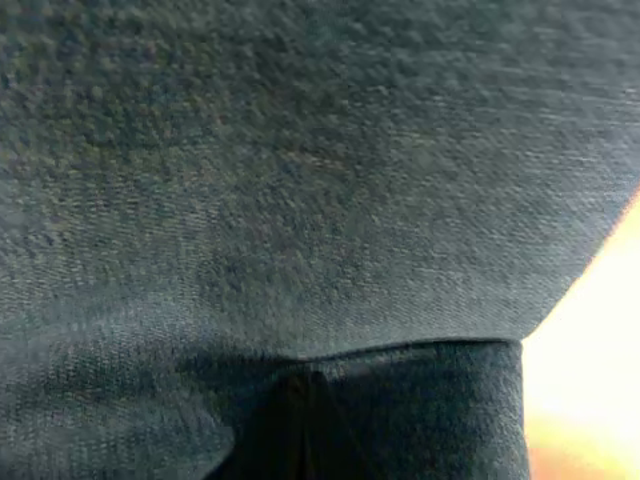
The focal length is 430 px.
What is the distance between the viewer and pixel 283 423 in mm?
70

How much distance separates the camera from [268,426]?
69 mm

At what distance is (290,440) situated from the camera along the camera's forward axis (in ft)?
0.217

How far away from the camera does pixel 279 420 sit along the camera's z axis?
70 millimetres

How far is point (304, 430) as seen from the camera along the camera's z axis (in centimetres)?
7.0

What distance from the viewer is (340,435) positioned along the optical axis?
65 mm
